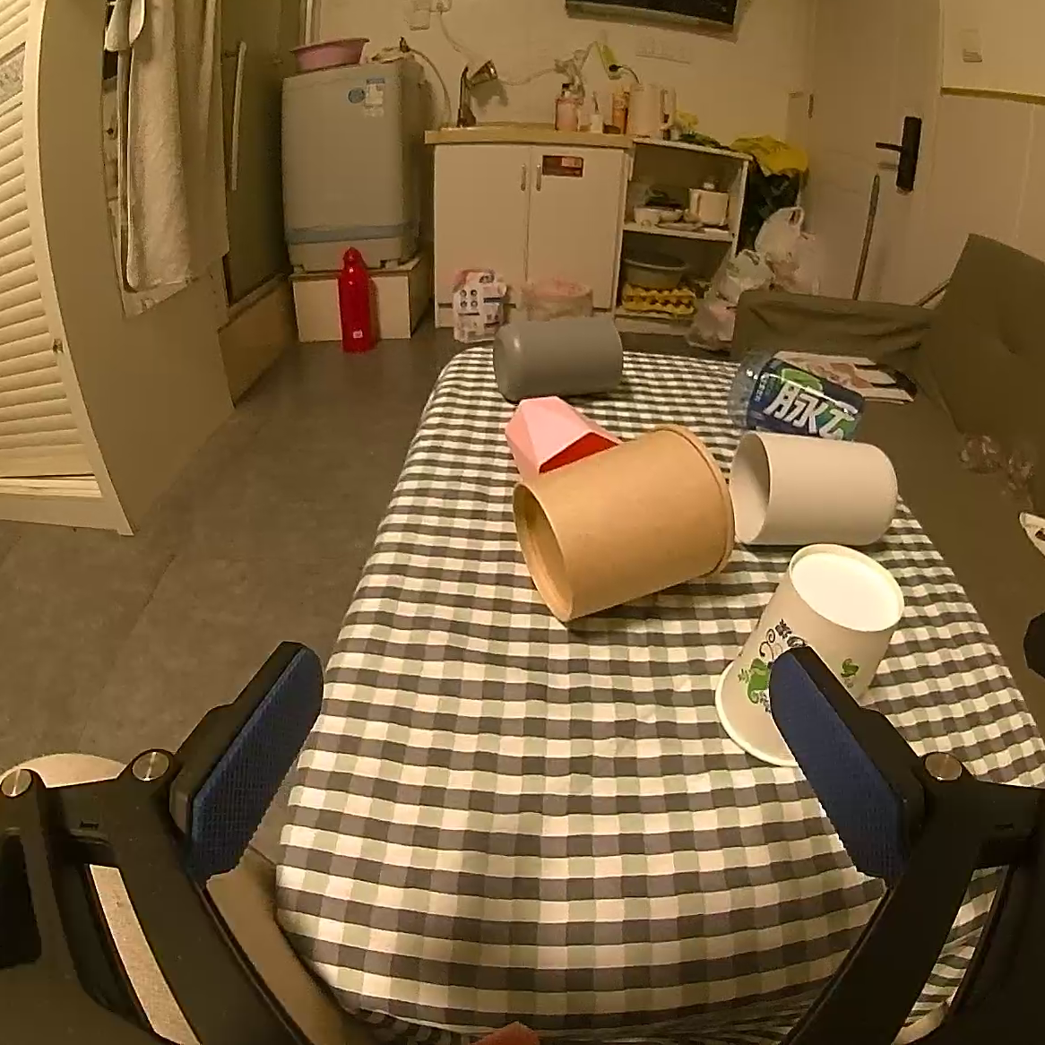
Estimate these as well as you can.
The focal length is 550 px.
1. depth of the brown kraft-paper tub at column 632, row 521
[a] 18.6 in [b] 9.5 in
[b] 9.5 in
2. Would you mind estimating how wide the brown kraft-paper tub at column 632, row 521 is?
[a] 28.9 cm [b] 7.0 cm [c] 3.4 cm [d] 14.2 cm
[b] 7.0 cm
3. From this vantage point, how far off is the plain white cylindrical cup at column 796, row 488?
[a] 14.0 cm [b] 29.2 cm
[b] 29.2 cm
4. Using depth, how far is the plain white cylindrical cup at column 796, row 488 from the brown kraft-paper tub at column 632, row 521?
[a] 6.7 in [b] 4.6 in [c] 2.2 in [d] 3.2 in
[b] 4.6 in
